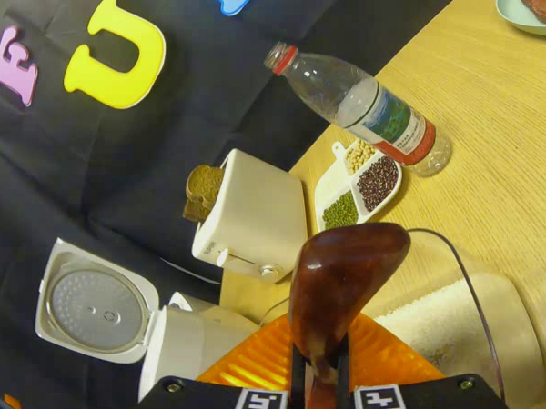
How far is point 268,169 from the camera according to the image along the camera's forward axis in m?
0.54

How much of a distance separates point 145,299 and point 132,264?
65.6 cm

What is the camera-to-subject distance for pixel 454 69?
31.1cm

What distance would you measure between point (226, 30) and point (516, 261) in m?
0.69

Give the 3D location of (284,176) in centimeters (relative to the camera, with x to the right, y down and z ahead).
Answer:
(2.1, -5.9, 54.9)

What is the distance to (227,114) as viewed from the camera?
2.295ft

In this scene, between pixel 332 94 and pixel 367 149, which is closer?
pixel 332 94

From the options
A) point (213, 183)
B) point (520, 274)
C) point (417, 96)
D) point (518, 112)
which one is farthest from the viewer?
point (213, 183)

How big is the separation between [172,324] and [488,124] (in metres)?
0.42

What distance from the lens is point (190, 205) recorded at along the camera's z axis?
47.2cm

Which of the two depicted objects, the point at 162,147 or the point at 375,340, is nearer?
the point at 375,340

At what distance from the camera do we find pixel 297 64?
217 millimetres

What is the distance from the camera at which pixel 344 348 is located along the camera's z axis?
101 millimetres

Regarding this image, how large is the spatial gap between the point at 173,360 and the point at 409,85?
54.0cm

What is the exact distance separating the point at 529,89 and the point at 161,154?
2.768ft

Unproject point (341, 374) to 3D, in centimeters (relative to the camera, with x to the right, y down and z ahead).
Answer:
(2.1, 6.9, 8.5)

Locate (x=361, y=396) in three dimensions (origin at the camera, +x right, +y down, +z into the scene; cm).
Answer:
(2.3, 6.5, 6.6)

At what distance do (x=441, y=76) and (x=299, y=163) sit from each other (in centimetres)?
38.7

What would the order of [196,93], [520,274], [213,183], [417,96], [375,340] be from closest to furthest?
[375,340] < [520,274] < [417,96] < [213,183] < [196,93]

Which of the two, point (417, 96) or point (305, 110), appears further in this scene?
point (305, 110)

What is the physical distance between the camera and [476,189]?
0.23m

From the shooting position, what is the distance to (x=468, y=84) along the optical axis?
279mm

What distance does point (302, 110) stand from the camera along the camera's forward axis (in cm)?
67.1
